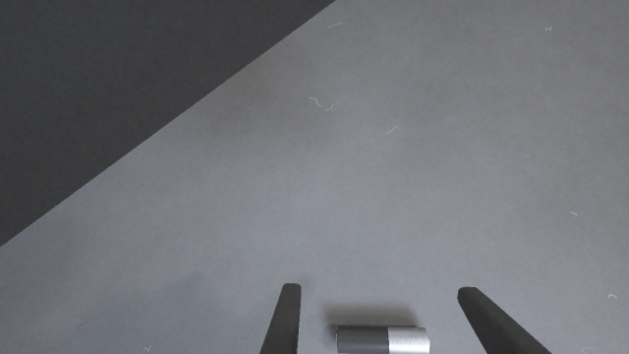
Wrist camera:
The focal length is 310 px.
Prompt: Quick sanity check: the battery at (382, 340) more than 0.1 m out from the camera?
Response: Yes

Prompt: distance from camera to the surface at (140, 230)?
Response: It's about 0.229 m away.

Prompt: Compute the norm of the vector from the surface at (269, 108) to the battery at (382, 340).
Response: I'd say 0.175 m.

Prompt: Distance of the surface at (8, 210) from camera < 0.6 m?
Response: No

Prompt: What's the camera depth reading for the surface at (269, 108)?
Response: Roughly 0.244 m.

Prompt: Which one is less deep in the scene, the surface at (223, 47) or the surface at (275, 260)?
Response: The surface at (275, 260), I think.

Prompt: Please give distance of the surface at (275, 260) from the surface at (8, 210).
Response: Just about 1.355 m.

Prompt: How far is the surface at (532, 172) located from the surface at (223, 47)?
Response: I'd say 1.176 m.

